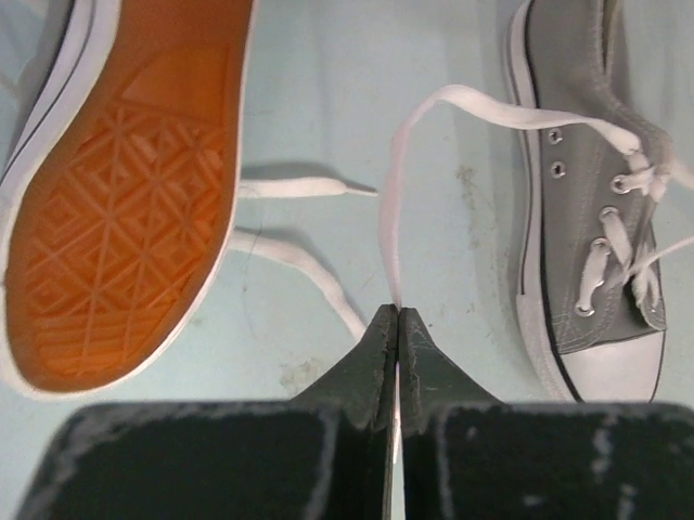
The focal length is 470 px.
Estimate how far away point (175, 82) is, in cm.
19.1
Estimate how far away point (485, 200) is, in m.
0.28
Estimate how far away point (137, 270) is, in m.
0.20
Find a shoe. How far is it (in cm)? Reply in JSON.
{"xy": [604, 165], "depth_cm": 23.2}
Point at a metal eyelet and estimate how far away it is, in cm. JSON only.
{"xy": [556, 170], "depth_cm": 24.5}
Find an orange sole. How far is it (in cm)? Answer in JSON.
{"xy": [123, 222], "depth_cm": 18.8}
